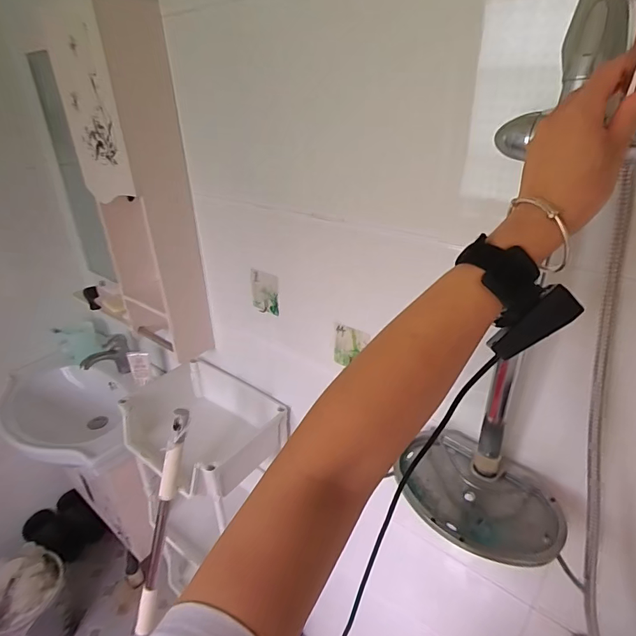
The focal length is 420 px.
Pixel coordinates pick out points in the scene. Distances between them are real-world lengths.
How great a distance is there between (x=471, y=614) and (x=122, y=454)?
3.705 feet

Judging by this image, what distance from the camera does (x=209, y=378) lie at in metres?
1.095

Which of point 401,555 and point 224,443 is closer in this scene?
point 224,443

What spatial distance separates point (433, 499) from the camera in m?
0.601

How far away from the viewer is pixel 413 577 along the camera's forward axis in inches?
54.02

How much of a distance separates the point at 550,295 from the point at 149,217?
2.423 feet

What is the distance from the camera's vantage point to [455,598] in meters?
1.312

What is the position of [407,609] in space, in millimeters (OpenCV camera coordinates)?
(285, 929, 1339)

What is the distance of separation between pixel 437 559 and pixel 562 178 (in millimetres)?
1413

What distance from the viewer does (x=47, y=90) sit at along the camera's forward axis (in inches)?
42.78

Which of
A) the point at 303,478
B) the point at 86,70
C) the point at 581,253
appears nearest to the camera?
the point at 303,478

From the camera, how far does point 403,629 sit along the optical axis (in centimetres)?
131.4

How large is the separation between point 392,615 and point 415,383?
139.1 cm

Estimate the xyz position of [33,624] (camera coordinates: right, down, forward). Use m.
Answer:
(-0.812, 0.876, 1.200)

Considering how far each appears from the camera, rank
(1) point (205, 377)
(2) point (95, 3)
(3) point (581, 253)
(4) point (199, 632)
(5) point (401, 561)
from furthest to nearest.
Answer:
(5) point (401, 561) > (1) point (205, 377) > (2) point (95, 3) > (3) point (581, 253) > (4) point (199, 632)

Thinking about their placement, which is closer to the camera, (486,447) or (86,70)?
(486,447)

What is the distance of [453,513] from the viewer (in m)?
0.580

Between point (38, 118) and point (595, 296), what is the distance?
1.294 metres

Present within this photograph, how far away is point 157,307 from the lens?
3.427 ft

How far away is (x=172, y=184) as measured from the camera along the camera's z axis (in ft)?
2.743

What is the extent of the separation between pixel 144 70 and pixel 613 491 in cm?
95.3

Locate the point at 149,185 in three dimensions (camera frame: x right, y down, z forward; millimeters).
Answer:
(-320, -252, 798)

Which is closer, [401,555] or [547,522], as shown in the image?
[547,522]
